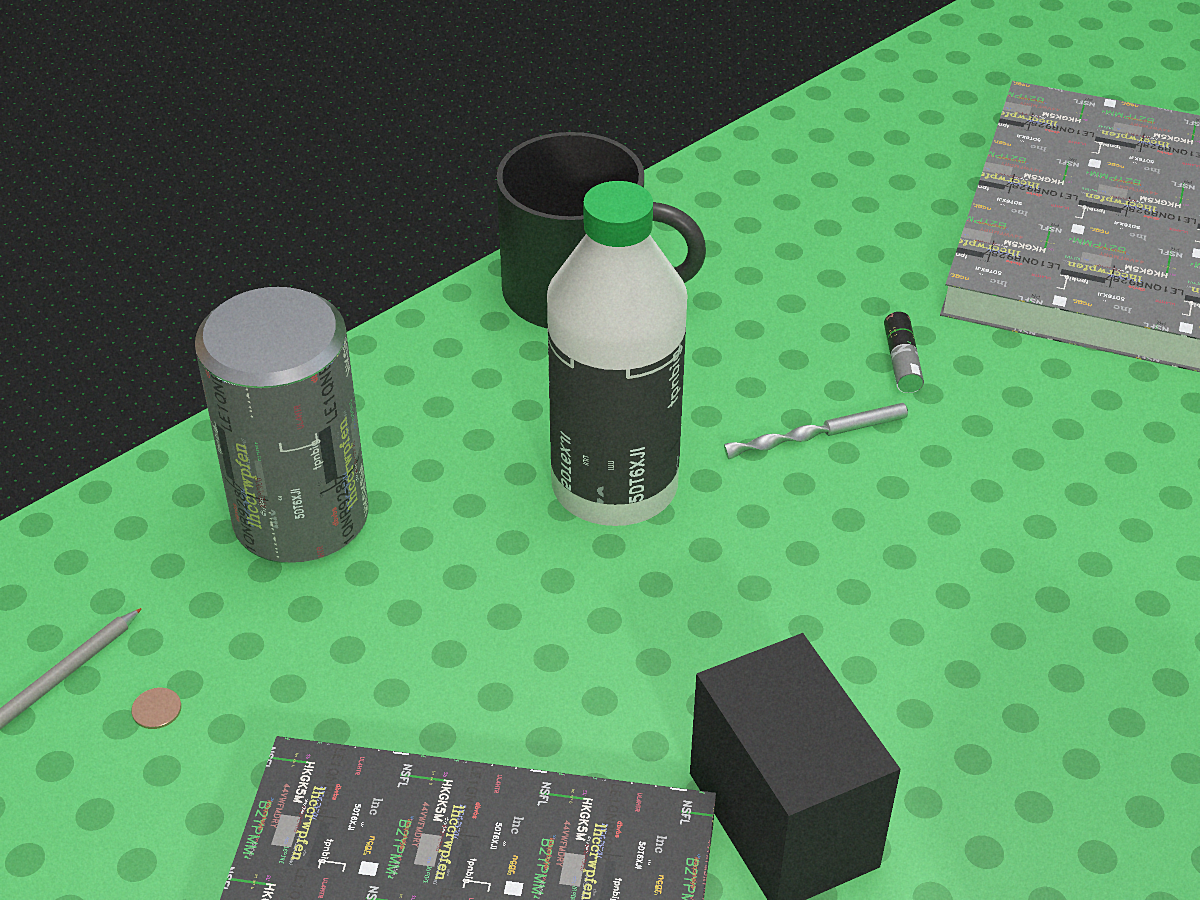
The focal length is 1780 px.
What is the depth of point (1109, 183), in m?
1.028
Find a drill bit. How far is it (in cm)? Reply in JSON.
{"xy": [816, 430], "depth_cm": 90.5}
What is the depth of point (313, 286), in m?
2.278
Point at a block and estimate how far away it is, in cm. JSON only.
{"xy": [792, 770], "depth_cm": 68.1}
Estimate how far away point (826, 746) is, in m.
0.689
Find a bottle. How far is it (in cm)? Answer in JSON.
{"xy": [616, 364], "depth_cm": 79.2}
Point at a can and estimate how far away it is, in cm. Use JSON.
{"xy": [284, 422], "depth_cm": 77.8}
